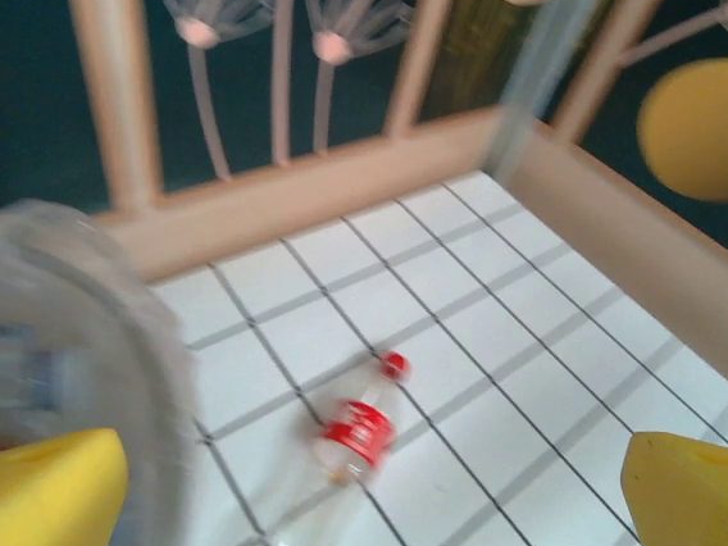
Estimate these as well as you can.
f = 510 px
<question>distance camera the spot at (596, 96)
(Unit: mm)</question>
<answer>roughly 734 millimeters</answer>
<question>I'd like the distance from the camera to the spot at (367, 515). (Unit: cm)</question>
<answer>roughly 45.8 centimeters</answer>
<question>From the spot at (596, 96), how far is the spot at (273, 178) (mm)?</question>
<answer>roughly 489 millimeters</answer>
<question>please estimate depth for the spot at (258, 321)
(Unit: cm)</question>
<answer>roughly 57.6 centimeters</answer>
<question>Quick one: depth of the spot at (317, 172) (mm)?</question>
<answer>roughly 638 millimeters</answer>
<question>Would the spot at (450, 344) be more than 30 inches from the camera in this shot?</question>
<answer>no</answer>
